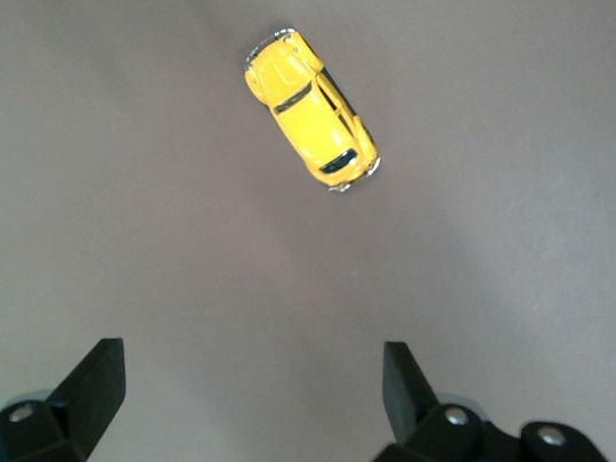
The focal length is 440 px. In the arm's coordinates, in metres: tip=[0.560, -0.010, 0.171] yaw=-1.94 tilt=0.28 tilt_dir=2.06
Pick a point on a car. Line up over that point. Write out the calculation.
Car: at (311, 111)
Where the gripper would land: (313, 196)
Offset right in the image ≈ 0.003 m
Offset up in the image ≈ 0.068 m
Image right, in the arm's axes = (cos(yaw), sin(yaw)) = (cos(-1.94), sin(-1.94)) = (-0.361, -0.933)
Image up, in the arm's axes = (-sin(yaw), cos(yaw)) = (0.933, -0.361)
Move = offset right * image right + offset up * image up = 0.003 * (-0.361, -0.933) + 0.068 * (0.933, -0.361) = (0.062, -0.027) m
Target = tip + move = (0.560, -0.010) + (0.062, -0.027) = (0.622, -0.037) m
Distance to move = sqrt(0.062^2 + (-0.027)^2) = 0.068 m
Lined up already (within 0.02 m)? 0.068 >= 0.02, so no
